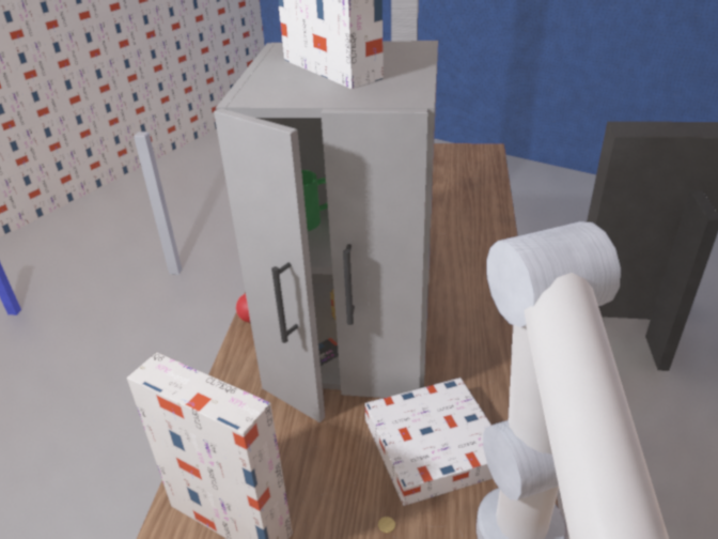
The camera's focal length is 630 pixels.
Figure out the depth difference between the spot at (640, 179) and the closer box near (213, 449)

57.9 in

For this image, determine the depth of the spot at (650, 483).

20.3 in

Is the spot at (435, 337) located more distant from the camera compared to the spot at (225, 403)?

Yes

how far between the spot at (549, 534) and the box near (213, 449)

19.1 in

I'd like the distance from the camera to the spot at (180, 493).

36.7 in

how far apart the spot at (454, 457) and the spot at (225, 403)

15.9 in

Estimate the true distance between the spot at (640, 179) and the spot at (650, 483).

77.6 in

